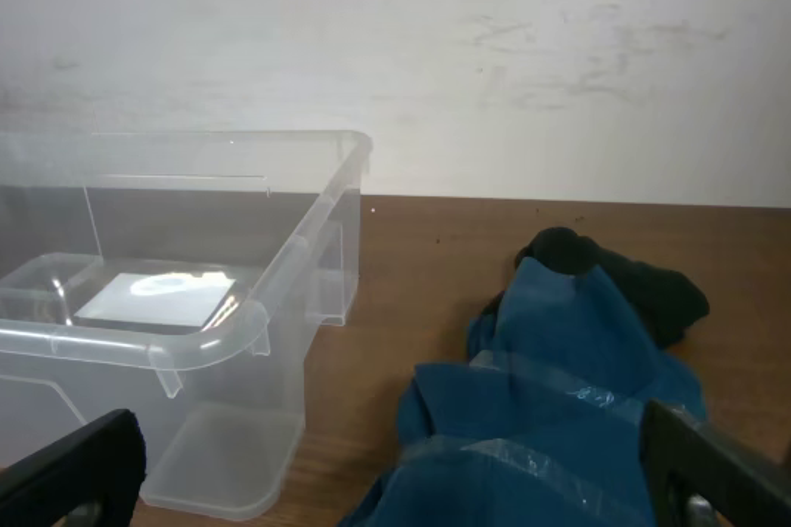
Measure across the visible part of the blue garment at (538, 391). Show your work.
True size ~ 14.8 cm
Opposite edges: (405, 391), (699, 393)
Size in the image = sqrt((699 - 405)**2 + (393 - 391)**2) = 294 px
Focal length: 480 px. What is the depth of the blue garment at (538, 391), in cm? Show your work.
Depth = focal length * true size / size in the image = 480 * 14.8 / 294 = 24.2 cm
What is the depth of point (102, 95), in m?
0.638
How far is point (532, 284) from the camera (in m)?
0.307
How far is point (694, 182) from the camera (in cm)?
54.7
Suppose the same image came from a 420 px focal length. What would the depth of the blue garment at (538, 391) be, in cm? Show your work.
Depth = focal length * true size / size in the image = 420 * 14.8 / 294 = 21.1 cm
